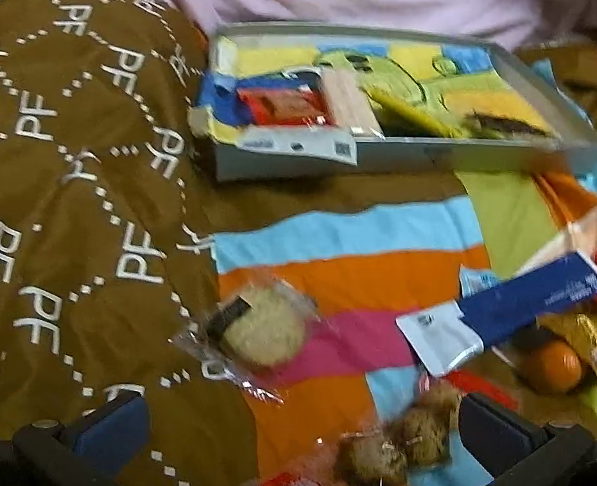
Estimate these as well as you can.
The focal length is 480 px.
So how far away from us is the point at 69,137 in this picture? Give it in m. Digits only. 0.286
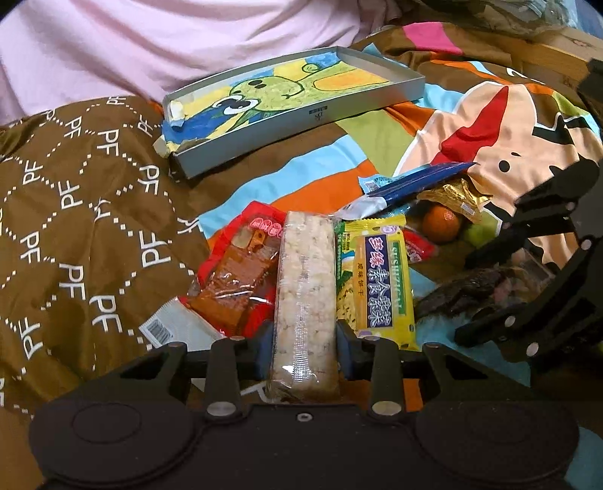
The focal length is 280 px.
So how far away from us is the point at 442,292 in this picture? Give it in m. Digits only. 0.175
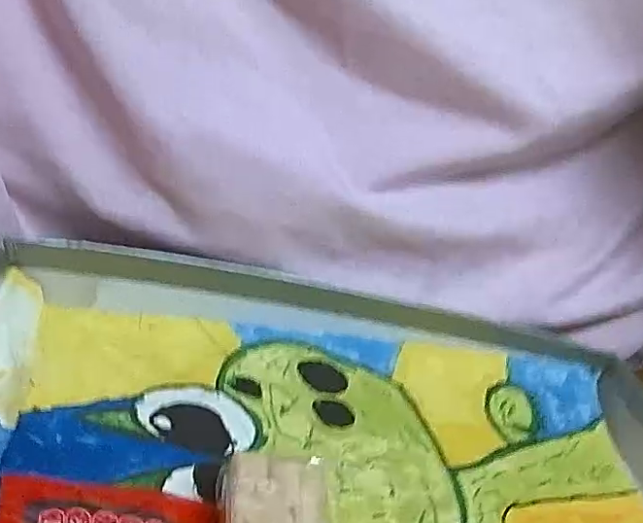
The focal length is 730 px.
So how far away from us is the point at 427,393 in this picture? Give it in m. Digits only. 0.362
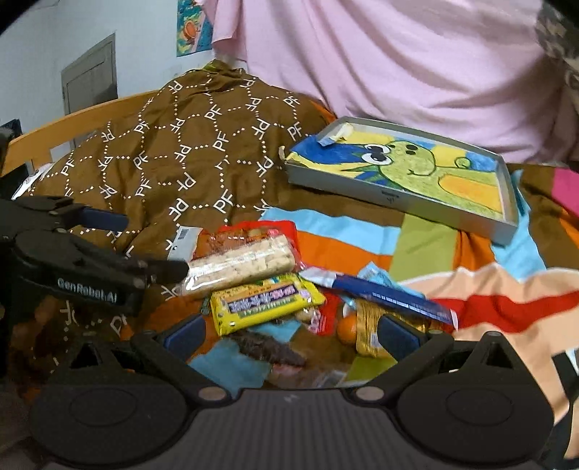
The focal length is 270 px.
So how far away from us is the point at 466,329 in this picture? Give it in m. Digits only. 0.226
